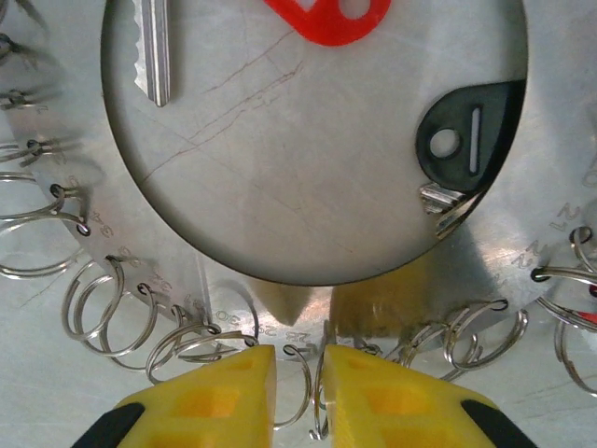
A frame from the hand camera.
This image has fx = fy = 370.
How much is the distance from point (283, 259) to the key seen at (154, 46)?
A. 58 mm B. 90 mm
A.
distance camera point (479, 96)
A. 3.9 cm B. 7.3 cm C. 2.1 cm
B.
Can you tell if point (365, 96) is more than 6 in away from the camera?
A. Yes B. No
B.
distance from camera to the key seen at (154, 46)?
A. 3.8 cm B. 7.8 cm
B.
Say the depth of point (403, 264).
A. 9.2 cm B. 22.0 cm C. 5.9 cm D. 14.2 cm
A.
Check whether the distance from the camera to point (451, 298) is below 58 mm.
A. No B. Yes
A.
